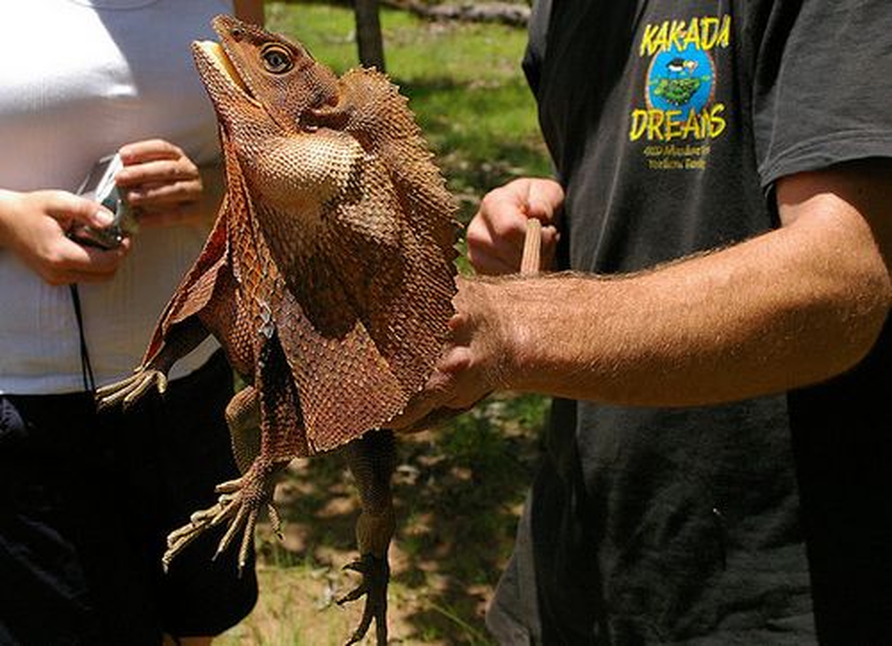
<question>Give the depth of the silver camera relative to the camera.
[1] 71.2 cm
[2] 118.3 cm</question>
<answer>2</answer>
